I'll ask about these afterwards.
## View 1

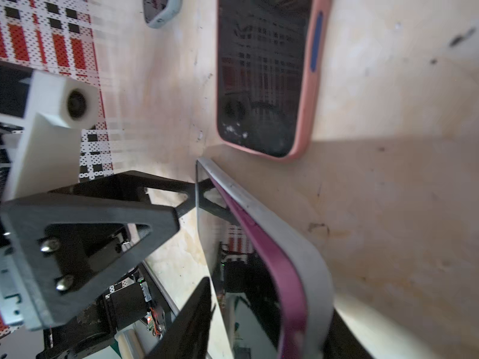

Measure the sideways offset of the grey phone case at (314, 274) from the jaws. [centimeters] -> right by 1.9 centimetres
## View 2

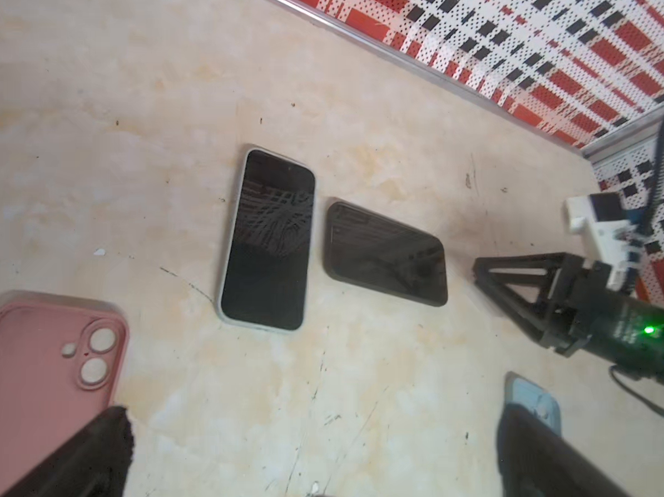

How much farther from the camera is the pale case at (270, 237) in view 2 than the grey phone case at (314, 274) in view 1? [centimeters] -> 25.6 centimetres
